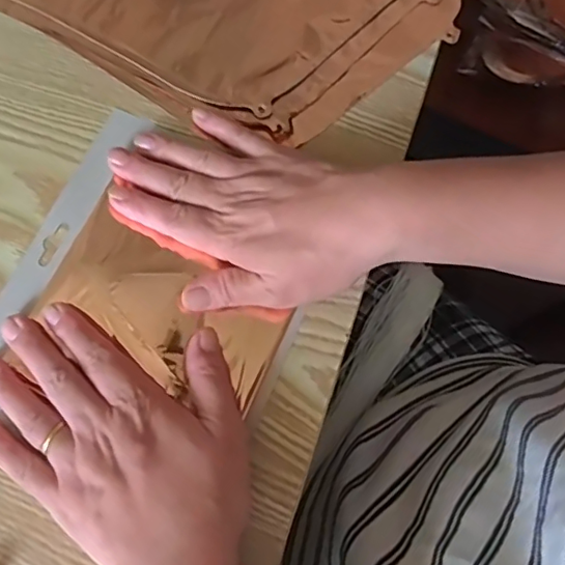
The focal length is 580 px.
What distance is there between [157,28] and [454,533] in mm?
355

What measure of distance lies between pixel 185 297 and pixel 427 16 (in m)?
0.260

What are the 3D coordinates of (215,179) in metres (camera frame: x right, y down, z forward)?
(-0.040, -0.061, 0.336)

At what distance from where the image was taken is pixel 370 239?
0.304 metres

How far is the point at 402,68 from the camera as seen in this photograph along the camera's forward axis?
38.6 cm

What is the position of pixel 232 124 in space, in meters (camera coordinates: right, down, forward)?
(-0.031, -0.098, 0.349)

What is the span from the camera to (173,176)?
0.340 m

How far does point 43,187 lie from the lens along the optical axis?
13.72 inches

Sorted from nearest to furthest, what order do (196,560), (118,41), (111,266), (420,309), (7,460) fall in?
(196,560) < (7,460) < (111,266) < (118,41) < (420,309)

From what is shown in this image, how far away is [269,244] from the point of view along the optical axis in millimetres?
313

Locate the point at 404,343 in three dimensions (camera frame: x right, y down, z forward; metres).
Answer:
(0.108, 0.052, 0.536)

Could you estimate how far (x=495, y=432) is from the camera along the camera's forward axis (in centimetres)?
36.2

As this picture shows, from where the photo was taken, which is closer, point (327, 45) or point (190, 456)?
point (190, 456)

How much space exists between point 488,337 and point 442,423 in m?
0.153

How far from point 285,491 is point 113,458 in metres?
0.092

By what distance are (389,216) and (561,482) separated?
140 mm

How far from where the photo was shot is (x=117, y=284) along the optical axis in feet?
1.079

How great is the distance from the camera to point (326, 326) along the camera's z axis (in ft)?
1.121

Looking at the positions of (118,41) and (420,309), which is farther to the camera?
(420,309)

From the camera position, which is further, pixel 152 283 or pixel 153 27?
pixel 153 27

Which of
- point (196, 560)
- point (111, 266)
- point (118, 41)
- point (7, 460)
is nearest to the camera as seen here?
point (196, 560)

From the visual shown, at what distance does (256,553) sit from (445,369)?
10.17 inches

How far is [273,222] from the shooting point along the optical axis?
1.031 feet
